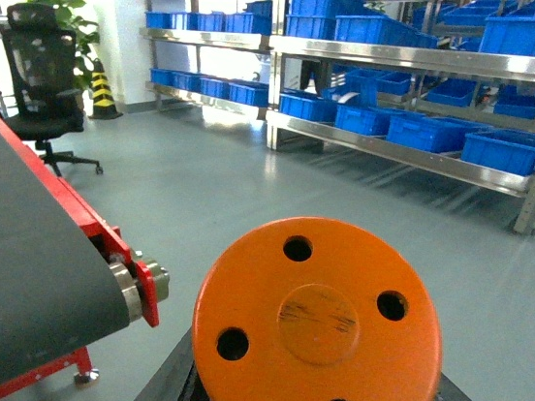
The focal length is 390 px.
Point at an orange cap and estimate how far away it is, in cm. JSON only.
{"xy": [317, 334], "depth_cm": 6.7}
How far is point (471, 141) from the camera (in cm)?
218.9
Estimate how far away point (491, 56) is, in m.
1.934
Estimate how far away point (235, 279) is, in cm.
7.0
